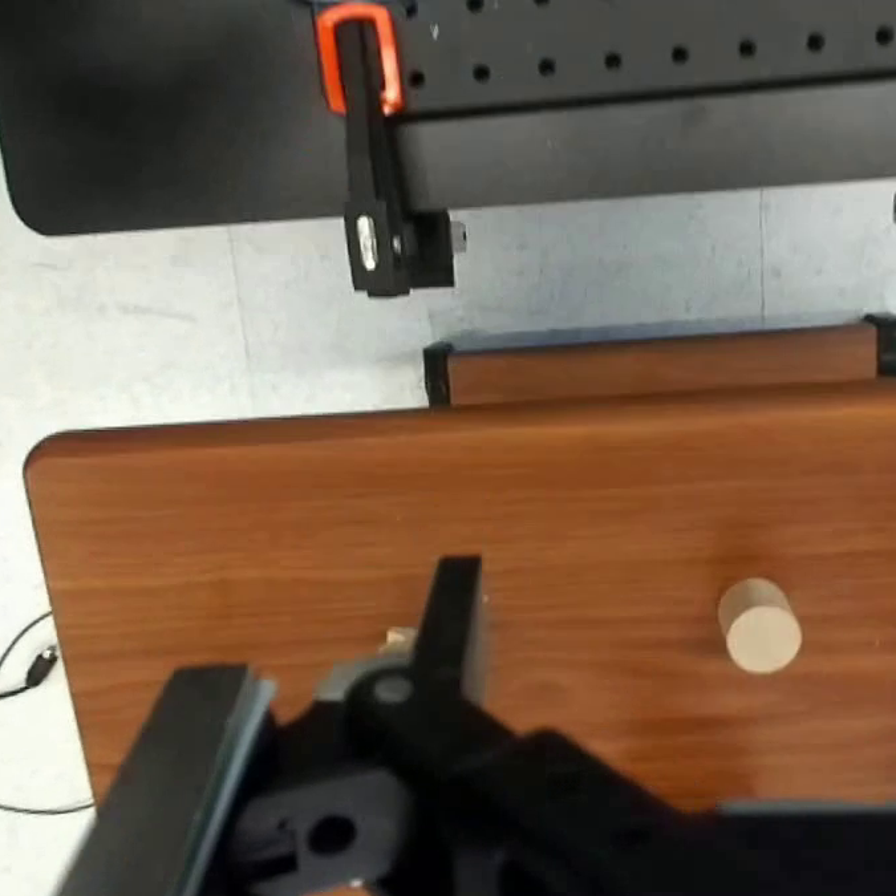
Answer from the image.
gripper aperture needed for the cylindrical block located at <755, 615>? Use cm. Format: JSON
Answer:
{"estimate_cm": 2.8}
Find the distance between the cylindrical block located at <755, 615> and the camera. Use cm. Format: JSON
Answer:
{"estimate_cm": 38.4}
